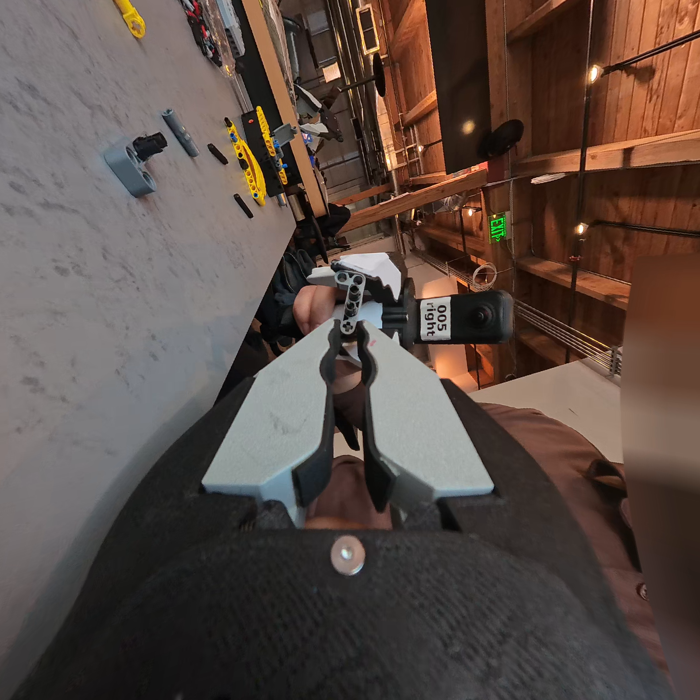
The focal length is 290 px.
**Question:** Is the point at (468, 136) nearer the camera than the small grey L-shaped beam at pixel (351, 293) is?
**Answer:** No

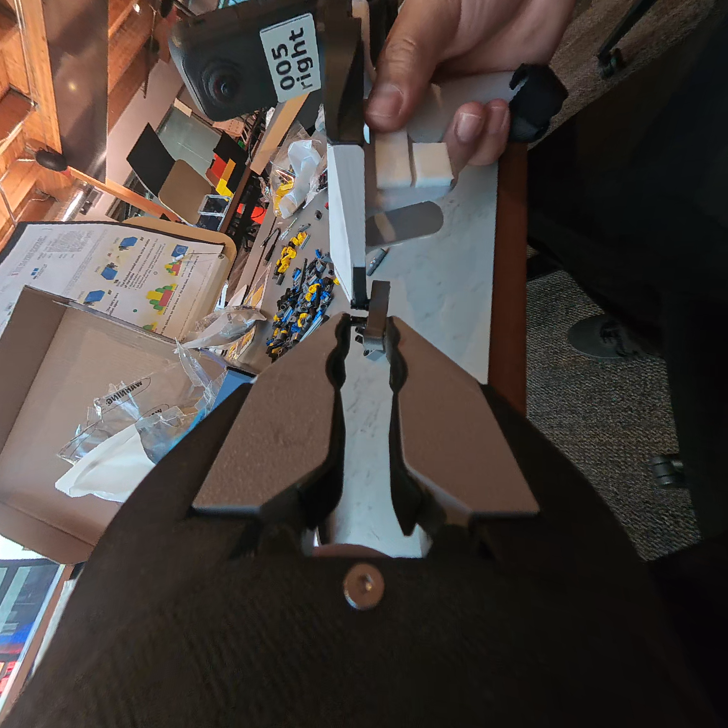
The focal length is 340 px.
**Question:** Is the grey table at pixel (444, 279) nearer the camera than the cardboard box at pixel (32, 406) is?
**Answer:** Yes

